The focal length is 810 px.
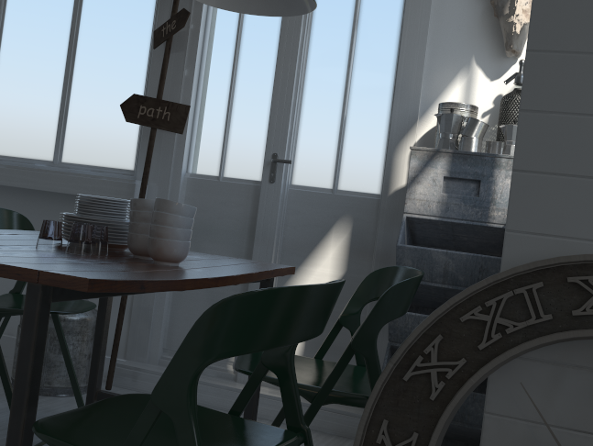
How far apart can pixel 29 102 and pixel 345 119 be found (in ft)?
7.20

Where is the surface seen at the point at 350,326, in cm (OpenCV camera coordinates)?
(22, 41, 329)

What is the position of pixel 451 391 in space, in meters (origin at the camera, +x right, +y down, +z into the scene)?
(0.36, 0.39, 1.93)

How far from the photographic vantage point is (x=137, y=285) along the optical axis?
2.07 meters

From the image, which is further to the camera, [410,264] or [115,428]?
[410,264]

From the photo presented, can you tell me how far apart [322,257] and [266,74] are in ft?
3.74

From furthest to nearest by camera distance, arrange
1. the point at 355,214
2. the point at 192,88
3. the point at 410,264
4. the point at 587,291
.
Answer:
the point at 192,88, the point at 355,214, the point at 410,264, the point at 587,291

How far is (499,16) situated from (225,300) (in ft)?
10.2

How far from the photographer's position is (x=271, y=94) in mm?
4805

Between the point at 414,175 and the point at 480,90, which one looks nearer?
the point at 414,175

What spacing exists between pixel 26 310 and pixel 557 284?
1.26 meters

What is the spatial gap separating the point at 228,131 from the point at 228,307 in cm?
336

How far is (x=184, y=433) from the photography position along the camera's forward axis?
64.2 inches

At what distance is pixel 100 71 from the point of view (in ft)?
17.1

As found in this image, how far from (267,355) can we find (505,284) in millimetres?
671

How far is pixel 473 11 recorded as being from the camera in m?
4.37

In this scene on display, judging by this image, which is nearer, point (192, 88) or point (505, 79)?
point (505, 79)

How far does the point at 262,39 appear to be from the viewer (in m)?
4.84

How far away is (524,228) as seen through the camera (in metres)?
1.98

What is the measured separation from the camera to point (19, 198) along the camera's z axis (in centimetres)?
530

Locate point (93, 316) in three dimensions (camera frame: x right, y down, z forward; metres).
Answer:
(-1.13, 0.52, 4.52)

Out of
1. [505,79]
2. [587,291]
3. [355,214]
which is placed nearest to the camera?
[587,291]

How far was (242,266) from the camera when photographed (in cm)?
301
